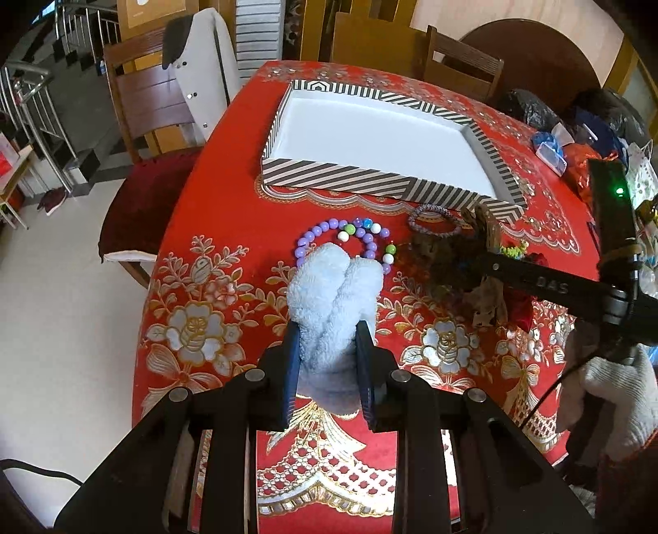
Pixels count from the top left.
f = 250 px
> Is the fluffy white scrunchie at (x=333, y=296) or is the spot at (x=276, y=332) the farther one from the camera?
The spot at (x=276, y=332).
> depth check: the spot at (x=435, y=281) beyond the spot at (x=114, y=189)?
No.
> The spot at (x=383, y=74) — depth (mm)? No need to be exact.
Roughly 490 millimeters.
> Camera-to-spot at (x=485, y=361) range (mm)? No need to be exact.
Roughly 189 millimeters.
